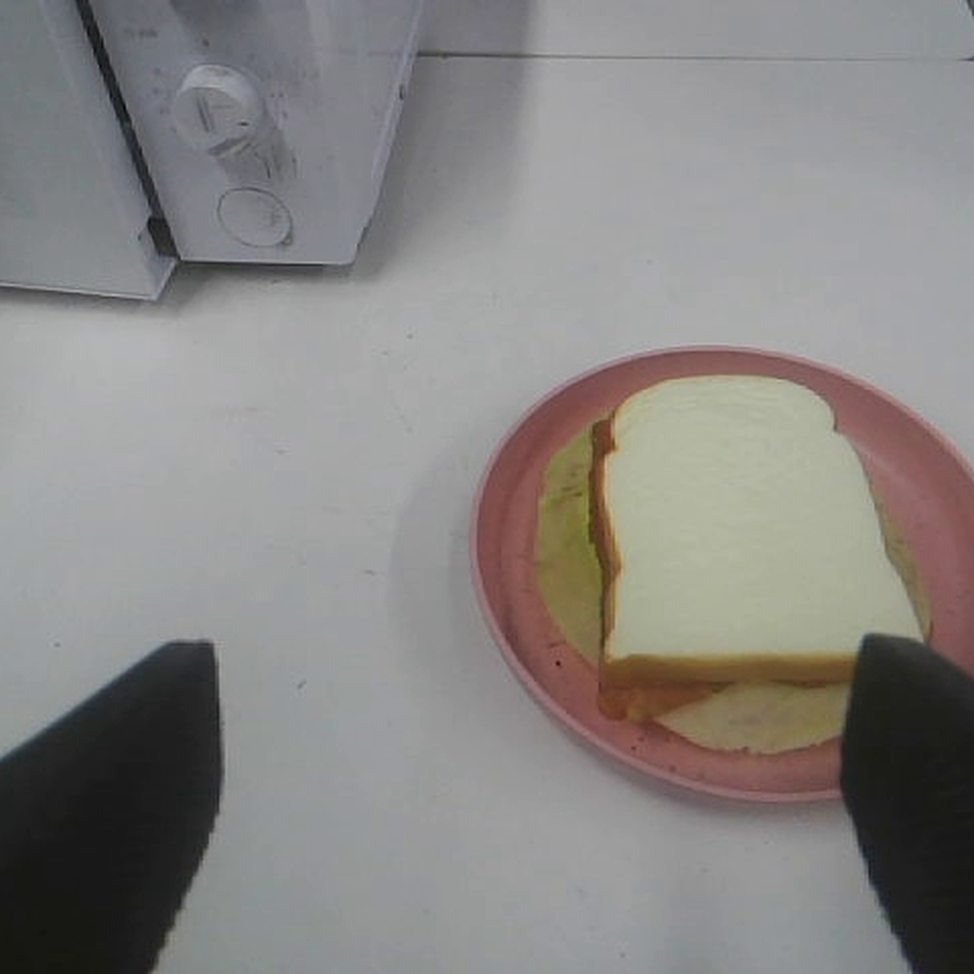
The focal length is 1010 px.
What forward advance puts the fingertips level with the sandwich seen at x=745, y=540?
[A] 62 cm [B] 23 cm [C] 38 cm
B
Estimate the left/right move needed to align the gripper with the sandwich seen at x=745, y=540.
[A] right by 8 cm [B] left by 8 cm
A
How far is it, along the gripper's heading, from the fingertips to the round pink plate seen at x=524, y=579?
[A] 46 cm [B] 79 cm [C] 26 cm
C
